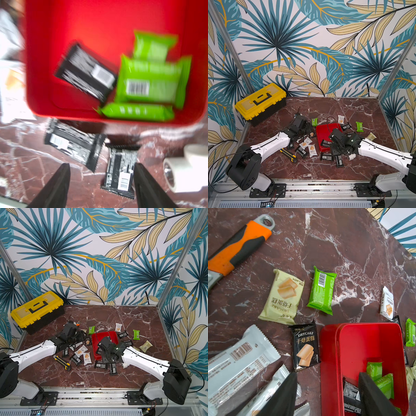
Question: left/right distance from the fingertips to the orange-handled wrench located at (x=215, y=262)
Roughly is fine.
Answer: 136 mm to the left

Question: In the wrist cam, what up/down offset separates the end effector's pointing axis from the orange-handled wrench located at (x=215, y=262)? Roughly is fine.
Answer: 74 mm up

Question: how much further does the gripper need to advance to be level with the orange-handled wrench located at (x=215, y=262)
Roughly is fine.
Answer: 90 mm

